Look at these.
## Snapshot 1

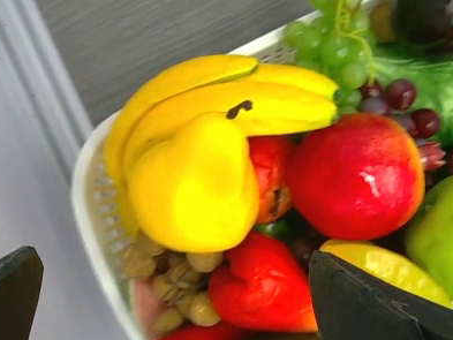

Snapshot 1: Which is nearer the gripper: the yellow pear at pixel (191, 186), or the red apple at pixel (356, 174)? yellow pear
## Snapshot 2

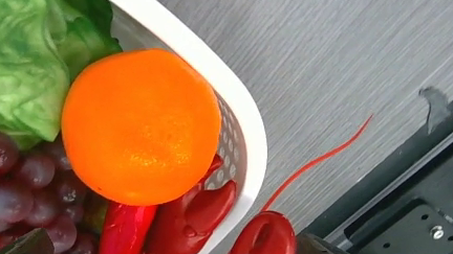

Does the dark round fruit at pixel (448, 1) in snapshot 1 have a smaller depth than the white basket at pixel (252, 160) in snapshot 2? No
